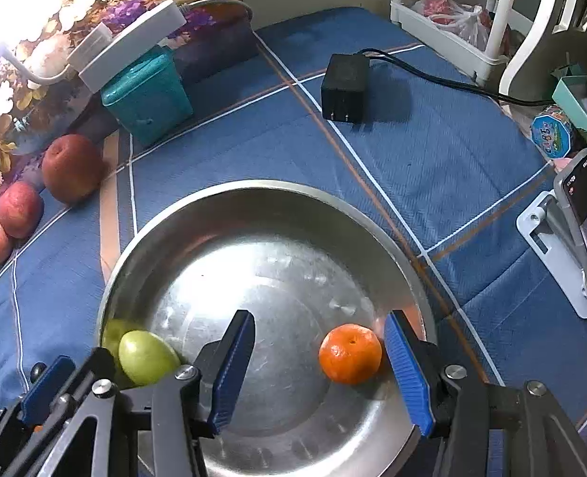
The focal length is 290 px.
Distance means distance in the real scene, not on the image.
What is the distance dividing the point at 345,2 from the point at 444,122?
0.980 feet

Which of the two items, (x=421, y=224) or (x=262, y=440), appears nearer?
(x=262, y=440)

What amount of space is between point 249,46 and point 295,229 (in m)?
0.256

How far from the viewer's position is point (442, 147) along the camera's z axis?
0.722 feet

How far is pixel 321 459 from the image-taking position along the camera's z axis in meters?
0.145

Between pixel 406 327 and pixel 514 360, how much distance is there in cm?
13.2

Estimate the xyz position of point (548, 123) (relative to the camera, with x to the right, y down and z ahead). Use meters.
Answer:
(0.259, -0.122, 0.195)

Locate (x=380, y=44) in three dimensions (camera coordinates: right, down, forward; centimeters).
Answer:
(10.4, -24.4, 29.3)

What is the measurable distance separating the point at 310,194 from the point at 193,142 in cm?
15.1

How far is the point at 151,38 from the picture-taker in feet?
0.644

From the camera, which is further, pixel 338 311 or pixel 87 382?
pixel 338 311

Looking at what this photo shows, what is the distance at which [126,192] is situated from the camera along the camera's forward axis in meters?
0.251

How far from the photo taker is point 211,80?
0.999 feet

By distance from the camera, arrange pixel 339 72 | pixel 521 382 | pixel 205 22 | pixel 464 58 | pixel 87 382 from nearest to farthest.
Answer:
pixel 87 382 < pixel 521 382 < pixel 339 72 < pixel 205 22 < pixel 464 58

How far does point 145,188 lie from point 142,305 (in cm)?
11.3

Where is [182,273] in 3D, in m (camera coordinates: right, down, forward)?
(-0.085, 0.027, 0.210)

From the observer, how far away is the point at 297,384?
17.0 centimetres

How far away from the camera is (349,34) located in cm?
31.0

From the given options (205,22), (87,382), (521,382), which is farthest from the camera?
(205,22)

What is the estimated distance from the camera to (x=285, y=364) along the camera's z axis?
0.577 feet

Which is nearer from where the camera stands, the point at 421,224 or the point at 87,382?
the point at 87,382

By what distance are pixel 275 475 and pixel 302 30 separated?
478 mm

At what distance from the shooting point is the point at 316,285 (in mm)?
192
